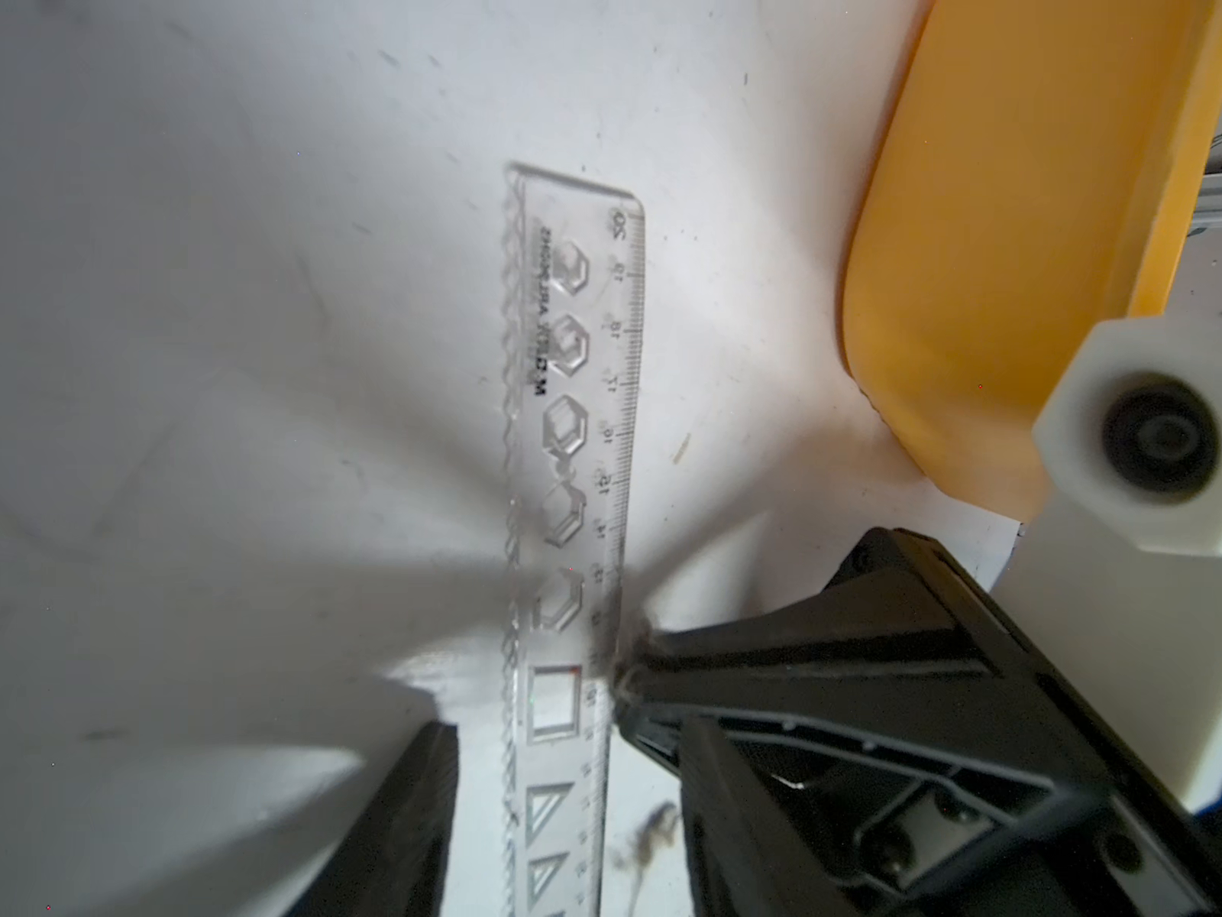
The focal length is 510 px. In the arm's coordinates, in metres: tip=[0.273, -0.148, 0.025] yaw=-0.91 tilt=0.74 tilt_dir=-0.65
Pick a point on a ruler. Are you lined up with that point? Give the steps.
Ruler: pixel (571, 475)
Spot straight below the gripper: (520, 691)
Gap right in the picture ≈ 0.014 m
Gap up in the picture ≈ 0.041 m
Picture right, in the arm's axes = (cos(yaw), sin(yaw)) = (cos(-0.91), sin(-0.91)) = (0.614, -0.790)
Picture up, in the arm's axes = (-sin(yaw), cos(yaw)) = (0.790, 0.614)
Move = gap right × picture right + gap up × picture up = 0.014 × (0.614, -0.790) + 0.041 × (0.790, 0.614) = (0.041, 0.014) m
Goal = tip + move = (0.273, -0.148) + (0.041, 0.014) = (0.314, -0.134) m
Length of the move = √(0.041² + 0.014²) = 0.043 m
Lined up (within 0.02 m)? 0.043 ≥ 0.02, so no
